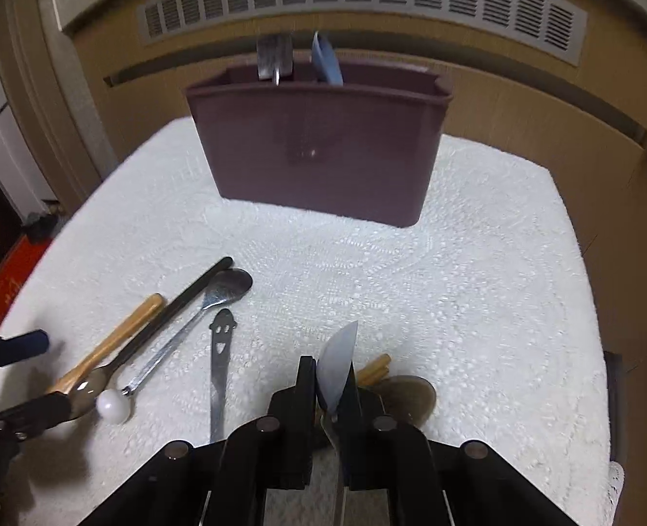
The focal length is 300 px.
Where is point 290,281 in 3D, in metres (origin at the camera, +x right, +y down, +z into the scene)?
(-0.021, 0.012, 0.192)

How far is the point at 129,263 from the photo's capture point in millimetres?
212

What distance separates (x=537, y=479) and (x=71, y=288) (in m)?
0.376

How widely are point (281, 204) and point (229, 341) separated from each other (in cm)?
12.0

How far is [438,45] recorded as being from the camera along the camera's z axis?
25.3 cm

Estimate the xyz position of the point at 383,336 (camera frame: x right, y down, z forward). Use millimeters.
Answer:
(34, 42, 164)

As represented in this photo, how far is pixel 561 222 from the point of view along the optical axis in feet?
0.733

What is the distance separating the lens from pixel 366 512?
0.340 ft

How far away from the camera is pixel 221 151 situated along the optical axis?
21.2 centimetres

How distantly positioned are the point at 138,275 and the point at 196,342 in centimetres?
8.8

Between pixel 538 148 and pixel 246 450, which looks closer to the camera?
pixel 246 450

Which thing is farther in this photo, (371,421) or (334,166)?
(334,166)

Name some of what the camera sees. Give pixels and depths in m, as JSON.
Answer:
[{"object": "white plastic spoon", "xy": [340, 361], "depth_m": 0.109}]

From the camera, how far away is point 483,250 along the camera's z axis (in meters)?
0.202

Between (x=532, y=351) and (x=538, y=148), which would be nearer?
(x=532, y=351)

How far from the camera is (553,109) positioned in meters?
0.241

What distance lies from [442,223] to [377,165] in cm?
7.6

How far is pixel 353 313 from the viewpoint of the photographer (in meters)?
0.175
